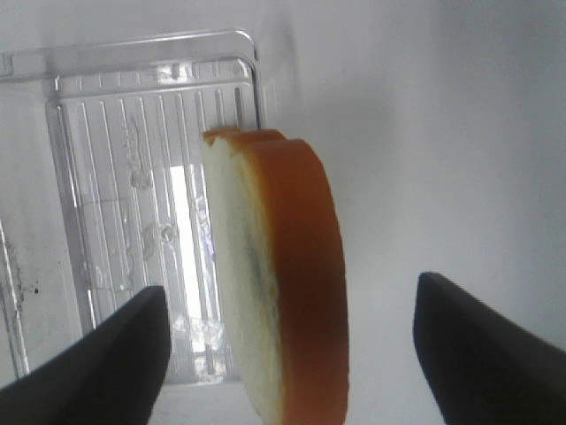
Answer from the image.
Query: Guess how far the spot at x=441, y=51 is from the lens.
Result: Its depth is about 0.231 metres.
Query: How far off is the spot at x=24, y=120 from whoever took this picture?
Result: Estimated at 0.251 metres.
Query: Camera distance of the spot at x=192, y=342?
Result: I'd say 0.267 metres.
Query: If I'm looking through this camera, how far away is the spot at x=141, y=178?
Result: Its depth is about 0.253 metres.
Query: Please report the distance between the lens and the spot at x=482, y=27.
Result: Roughly 0.228 metres from the viewpoint.
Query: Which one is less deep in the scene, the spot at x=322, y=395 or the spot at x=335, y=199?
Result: The closer one is the spot at x=322, y=395.
